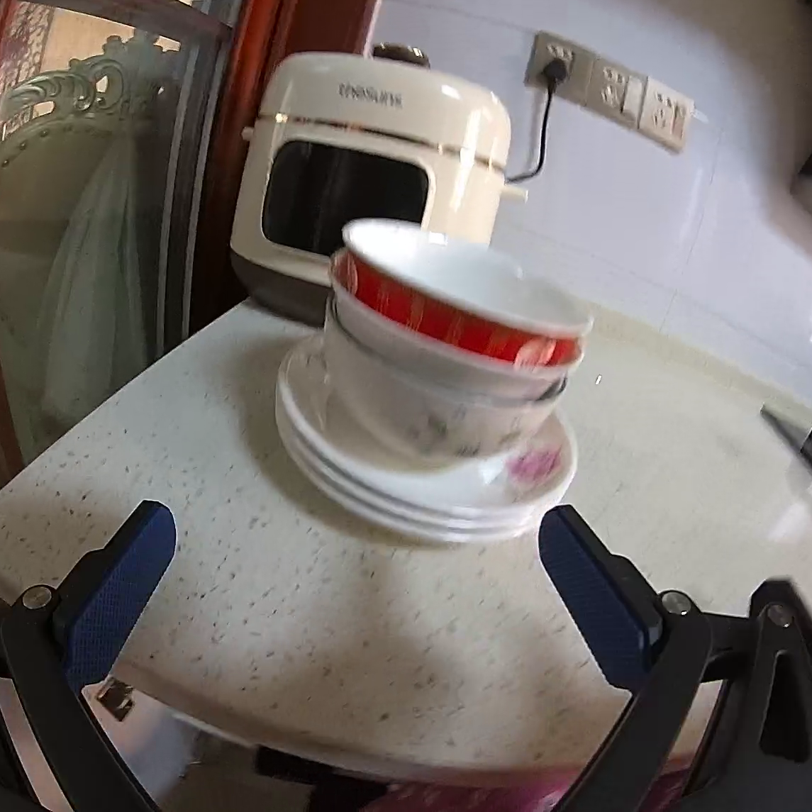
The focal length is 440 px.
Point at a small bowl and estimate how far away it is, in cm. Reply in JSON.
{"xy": [408, 413], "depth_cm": 13.1}
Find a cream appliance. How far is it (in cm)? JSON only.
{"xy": [349, 137], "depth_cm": 23.2}
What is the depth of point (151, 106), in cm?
39.8
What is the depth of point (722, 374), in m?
0.510
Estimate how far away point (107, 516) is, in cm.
12.9
